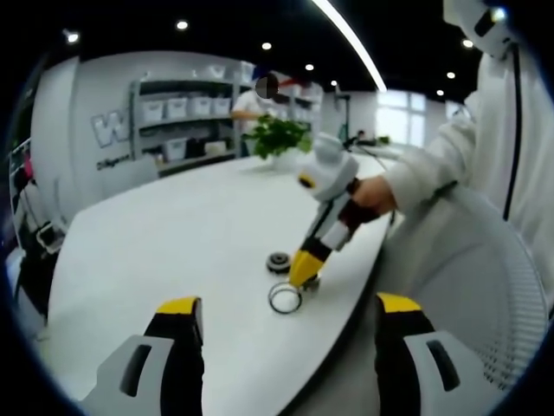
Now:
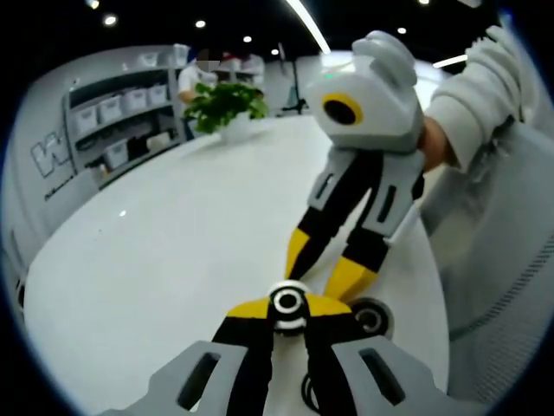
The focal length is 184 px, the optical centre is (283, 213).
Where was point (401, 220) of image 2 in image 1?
[331, 230]
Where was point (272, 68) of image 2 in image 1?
[328, 100]
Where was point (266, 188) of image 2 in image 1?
[292, 210]
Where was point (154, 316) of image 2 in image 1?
[212, 256]
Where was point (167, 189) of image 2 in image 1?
[226, 195]
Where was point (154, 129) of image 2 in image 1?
[213, 135]
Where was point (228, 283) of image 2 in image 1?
[257, 249]
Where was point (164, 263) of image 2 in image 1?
[223, 235]
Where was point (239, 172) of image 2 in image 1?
[279, 196]
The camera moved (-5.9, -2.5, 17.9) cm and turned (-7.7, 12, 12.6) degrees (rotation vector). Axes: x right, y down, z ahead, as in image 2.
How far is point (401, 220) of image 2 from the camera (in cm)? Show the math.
Match in image 1: (331, 230)
Lens distortion: too large to triangulate
Depth by eye ≈ 9.8 cm
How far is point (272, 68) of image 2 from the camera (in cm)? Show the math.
Match in image 1: (328, 100)
Lens distortion: too large to triangulate
Depth by eye ≈ 395.4 cm
